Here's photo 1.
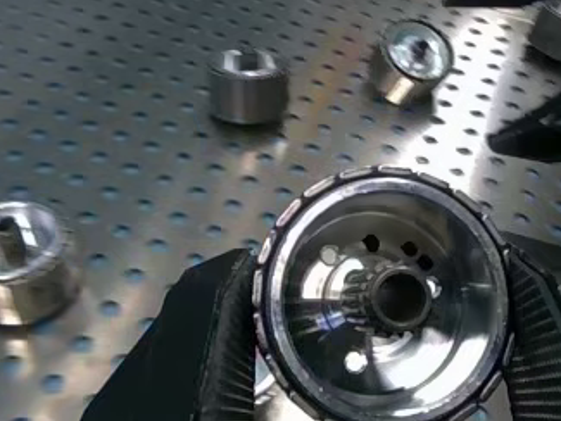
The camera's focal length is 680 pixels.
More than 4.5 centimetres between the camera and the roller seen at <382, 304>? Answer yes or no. Yes
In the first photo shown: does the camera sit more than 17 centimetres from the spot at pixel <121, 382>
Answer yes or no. No
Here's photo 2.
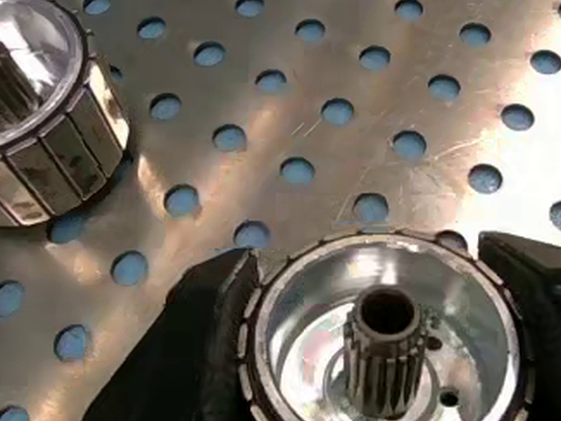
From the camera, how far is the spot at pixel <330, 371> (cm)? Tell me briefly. Maybe 8.8 centimetres.
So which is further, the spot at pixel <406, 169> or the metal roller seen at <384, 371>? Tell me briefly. The spot at pixel <406, 169> is more distant.
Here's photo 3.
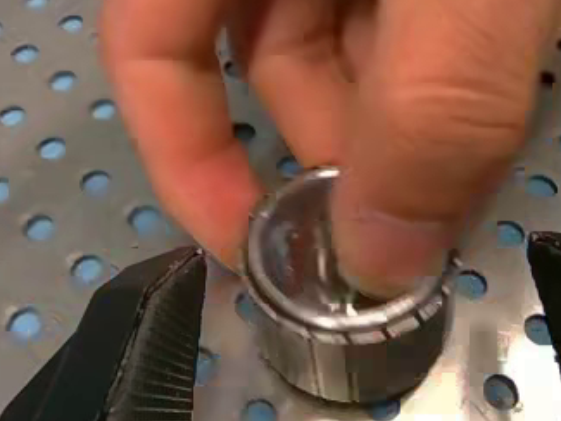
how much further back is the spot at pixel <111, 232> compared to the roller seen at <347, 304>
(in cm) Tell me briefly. 5.1 centimetres behind.
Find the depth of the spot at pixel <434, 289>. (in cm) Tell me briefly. Its depth is about 11.1 centimetres.
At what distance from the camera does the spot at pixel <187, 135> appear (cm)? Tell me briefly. I'd estimate 13.0 centimetres.
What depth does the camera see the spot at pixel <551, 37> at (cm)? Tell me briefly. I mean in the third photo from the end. Estimated at 34.0 centimetres.
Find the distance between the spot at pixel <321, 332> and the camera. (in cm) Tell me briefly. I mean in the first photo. That's 9.4 centimetres.
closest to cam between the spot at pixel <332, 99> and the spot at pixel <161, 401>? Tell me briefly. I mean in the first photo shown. The spot at pixel <161, 401> sits closer.
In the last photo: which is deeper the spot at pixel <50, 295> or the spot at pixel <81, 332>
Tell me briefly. The more distant is the spot at pixel <50, 295>.
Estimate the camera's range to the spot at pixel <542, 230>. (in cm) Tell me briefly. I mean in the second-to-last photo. 12.0 centimetres from the camera.
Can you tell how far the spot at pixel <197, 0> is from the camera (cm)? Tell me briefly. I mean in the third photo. The camera is 11.6 centimetres from the spot at pixel <197, 0>.
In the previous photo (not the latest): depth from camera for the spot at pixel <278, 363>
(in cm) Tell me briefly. The depth is 8.9 centimetres.
